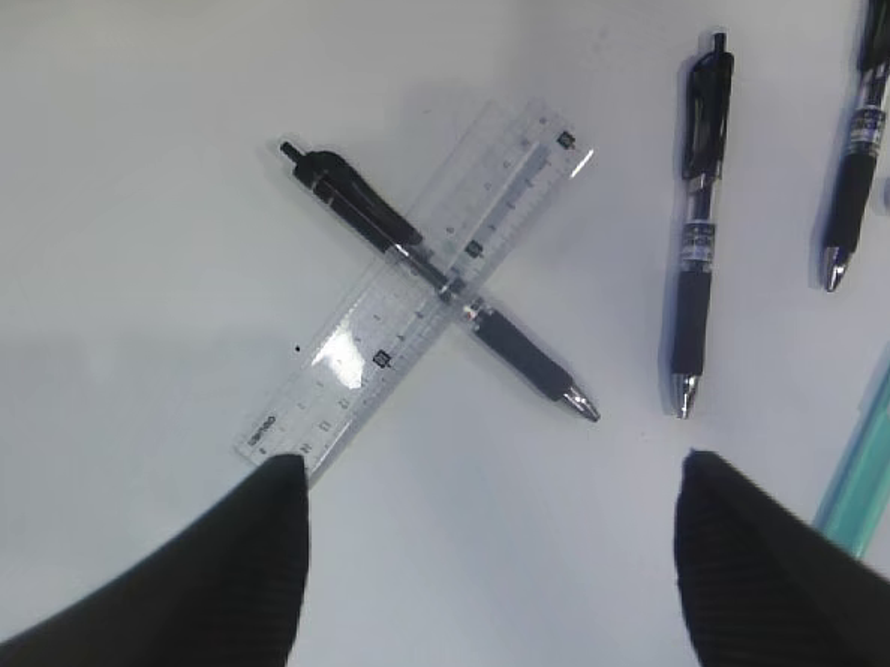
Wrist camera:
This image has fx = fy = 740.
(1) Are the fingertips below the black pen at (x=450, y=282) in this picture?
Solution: Yes
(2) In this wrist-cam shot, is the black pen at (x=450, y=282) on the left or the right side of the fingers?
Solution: Left
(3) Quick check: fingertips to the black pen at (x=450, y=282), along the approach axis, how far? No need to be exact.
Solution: 6 in
